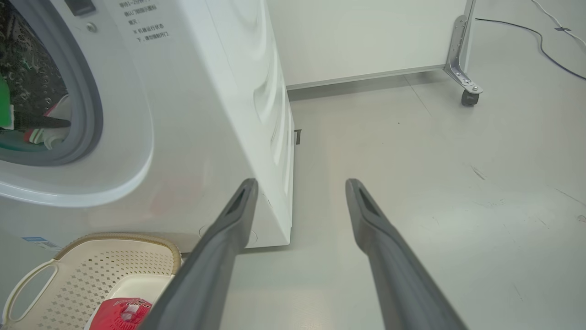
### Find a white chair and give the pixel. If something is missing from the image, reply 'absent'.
absent

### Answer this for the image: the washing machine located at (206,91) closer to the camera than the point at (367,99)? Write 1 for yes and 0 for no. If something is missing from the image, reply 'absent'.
1

